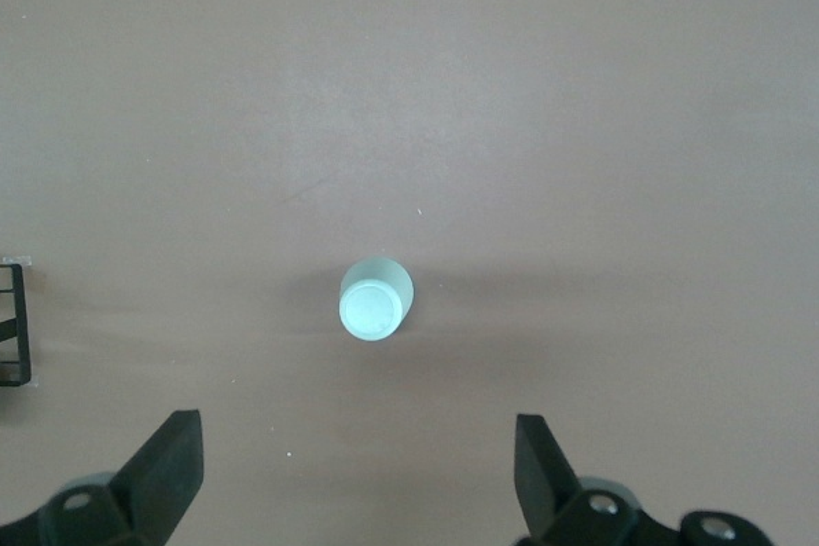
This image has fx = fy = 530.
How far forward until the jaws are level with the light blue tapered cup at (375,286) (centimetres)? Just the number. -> 30.6
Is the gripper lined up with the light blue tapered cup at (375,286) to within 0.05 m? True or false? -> True
